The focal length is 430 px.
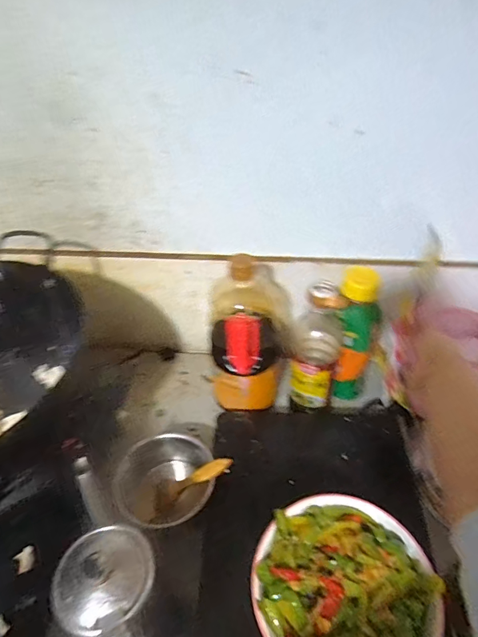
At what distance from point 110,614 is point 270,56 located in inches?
23.71

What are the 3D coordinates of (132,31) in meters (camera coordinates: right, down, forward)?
(-0.129, -0.348, 0.520)

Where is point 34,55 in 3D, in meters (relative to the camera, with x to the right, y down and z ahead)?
(-0.262, -0.337, 0.550)

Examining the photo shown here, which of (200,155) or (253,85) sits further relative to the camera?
(200,155)

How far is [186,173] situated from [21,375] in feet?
1.213

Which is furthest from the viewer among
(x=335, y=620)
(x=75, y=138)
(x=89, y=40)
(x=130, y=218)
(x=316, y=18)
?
(x=130, y=218)

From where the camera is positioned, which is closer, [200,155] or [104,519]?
[104,519]

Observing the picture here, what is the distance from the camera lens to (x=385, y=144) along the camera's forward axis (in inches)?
23.26

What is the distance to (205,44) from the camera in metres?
0.524

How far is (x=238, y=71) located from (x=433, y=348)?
42.3cm

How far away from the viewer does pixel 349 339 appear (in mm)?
646

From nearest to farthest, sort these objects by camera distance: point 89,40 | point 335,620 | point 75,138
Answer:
1. point 335,620
2. point 89,40
3. point 75,138

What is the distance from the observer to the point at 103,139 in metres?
0.614

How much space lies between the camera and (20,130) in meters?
0.620

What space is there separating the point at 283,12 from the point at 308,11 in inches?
1.14

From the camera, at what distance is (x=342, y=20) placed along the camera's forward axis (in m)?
0.471

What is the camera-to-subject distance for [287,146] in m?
0.591

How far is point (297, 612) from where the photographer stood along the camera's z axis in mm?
445

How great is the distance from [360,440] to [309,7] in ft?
1.899

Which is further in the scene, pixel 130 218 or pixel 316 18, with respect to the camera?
pixel 130 218

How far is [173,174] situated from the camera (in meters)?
0.644

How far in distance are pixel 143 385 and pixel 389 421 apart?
423 mm

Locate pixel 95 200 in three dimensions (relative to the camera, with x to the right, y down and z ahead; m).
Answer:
(-0.225, -0.185, 0.676)
